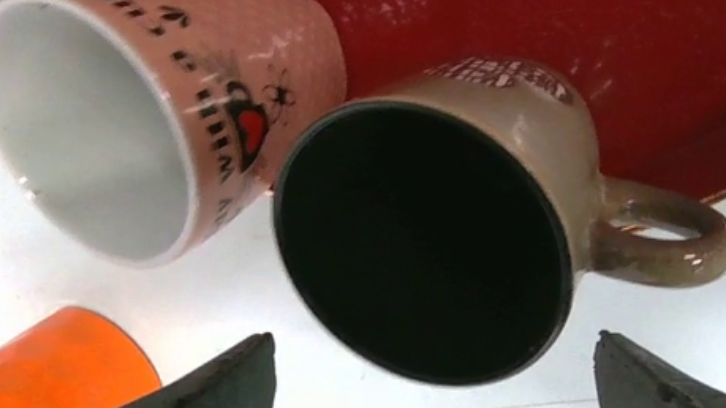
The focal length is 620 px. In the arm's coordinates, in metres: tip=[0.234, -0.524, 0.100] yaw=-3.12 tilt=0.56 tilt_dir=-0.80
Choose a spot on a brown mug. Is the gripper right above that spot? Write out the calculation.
Brown mug: at (424, 242)
Spot straight below the gripper: (435, 343)
Error right in the image ≈ -0.011 m
Error up in the image ≈ 0.017 m
Image right, in the arm's axes = (cos(yaw), sin(yaw)) = (cos(-3.12), sin(-3.12)) = (-1.000, -0.022)
Image up, in the arm's axes = (-sin(yaw), cos(yaw)) = (0.022, -1.000)
Move = error right × image right + error up × image up = -0.011 × (-1.000, -0.022) + 0.017 × (0.022, -1.000) = (0.011, -0.017) m
New position = tip + move = (0.234, -0.524) + (0.011, -0.017) = (0.245, -0.541) m
Length of the move = √(0.011² + (-0.017)²) = 0.02025 m
Lined up (within 0.02 m)? 0.02025 ≥ 0.02, so no
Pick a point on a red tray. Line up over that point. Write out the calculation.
Red tray: at (691, 15)
Spot straight below the gripper: (435, 343)
Error right in the image ≈ 0.042 m
Error up in the image ≈ 0.068 m
Image right, in the arm's axes = (cos(yaw), sin(yaw)) = (cos(-3.12), sin(-3.12)) = (-1.000, -0.022)
Image up, in the arm's axes = (-sin(yaw), cos(yaw)) = (0.022, -1.000)
Move = error right × image right + error up × image up = 0.042 × (-1.000, -0.022) + 0.068 × (0.022, -1.000) = (-0.041, -0.069) m
New position = tip + move = (0.234, -0.524) + (-0.041, -0.069) = (0.193, -0.593) m
Length of the move = √((-0.041)² + (-0.069)²) = 0.080 m
Lined up before moving (within 0.02 m)? 0.080 ≥ 0.02, so no
